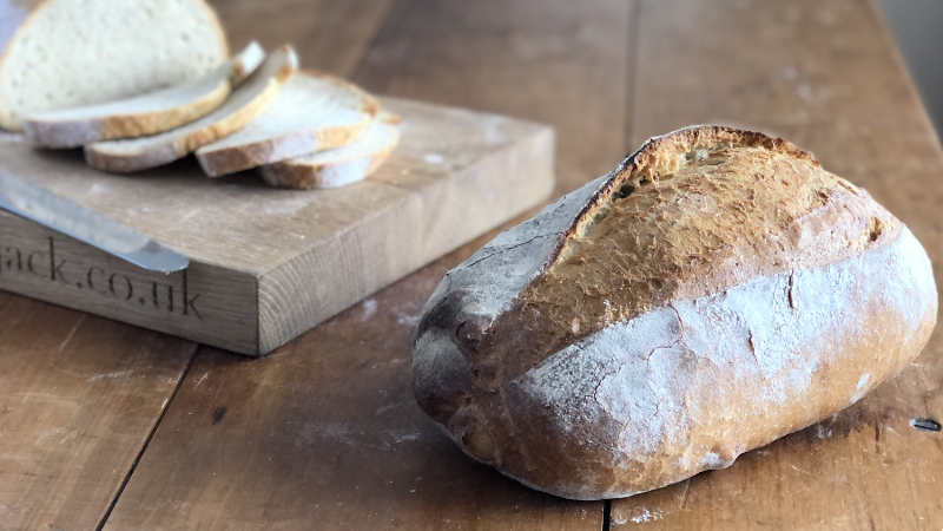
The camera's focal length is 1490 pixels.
Q1. Actual length of the bread slice at (142, 109), please.
A1. It's 137 mm long.

Q2. At what distance from the camera does the bread slice at (142, 109) appear?
A2. Maybe 844 mm.

Q3. Test: the crusty bread loaf at (671, 318) width greater than 64 mm?
A3. Yes

Q4. From this vantage point, how far off is the crusty bread loaf at (671, 318)?
A4. Somewhere near 579 mm.

